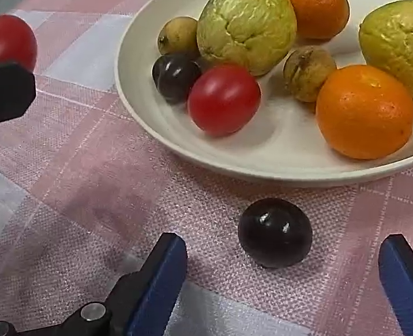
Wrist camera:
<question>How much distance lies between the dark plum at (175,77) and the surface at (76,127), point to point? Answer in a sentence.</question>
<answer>The straight-line distance between the dark plum at (175,77) and the surface at (76,127) is 6.7 centimetres.</answer>
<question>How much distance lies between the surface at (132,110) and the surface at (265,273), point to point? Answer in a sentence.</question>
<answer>The actual distance between the surface at (132,110) and the surface at (265,273) is close to 8.3 centimetres.</answer>
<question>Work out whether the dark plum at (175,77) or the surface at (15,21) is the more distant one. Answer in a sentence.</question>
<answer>Of the two, the dark plum at (175,77) and the surface at (15,21), the farther is the dark plum at (175,77).</answer>
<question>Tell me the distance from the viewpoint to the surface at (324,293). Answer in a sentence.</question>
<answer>Looking through the camera, the surface at (324,293) is about 11.2 centimetres away.</answer>
